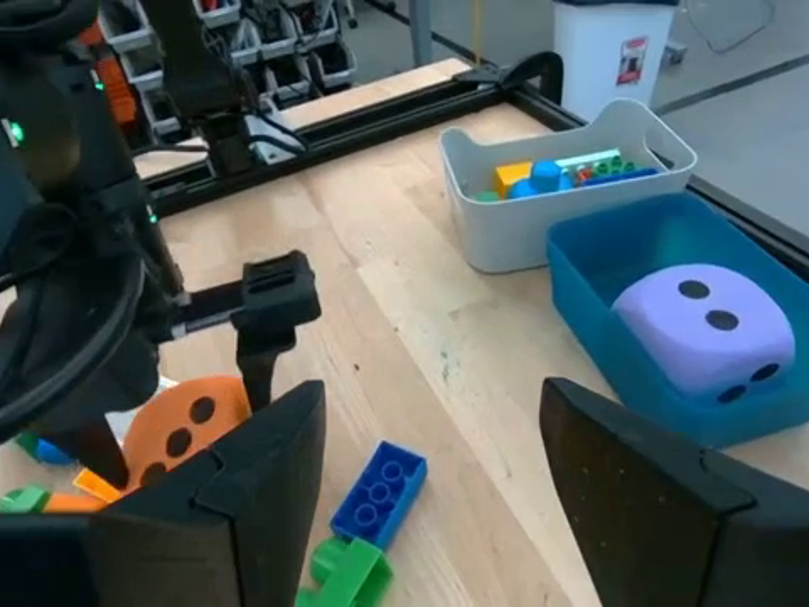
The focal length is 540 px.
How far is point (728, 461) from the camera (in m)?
0.068
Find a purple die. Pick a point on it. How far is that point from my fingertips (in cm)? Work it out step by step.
Where the fingertips would meet: at (430, 398), depth ≈ 10.9 cm
Purple die: at (710, 326), depth ≈ 30.8 cm
Ahead = object depth - fingertip depth = 30.8 - 10.9 = 19.9 cm
Right of the fingertips ≈ 18.0 cm
Down from the fingertips ≈ -0.7 cm
Straight-line distance = √(ahead² + right² + down²) = √(19.9² + 18.0² + (-0.7)²) = 26.8 cm
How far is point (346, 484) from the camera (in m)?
0.359
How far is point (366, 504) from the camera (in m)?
0.325
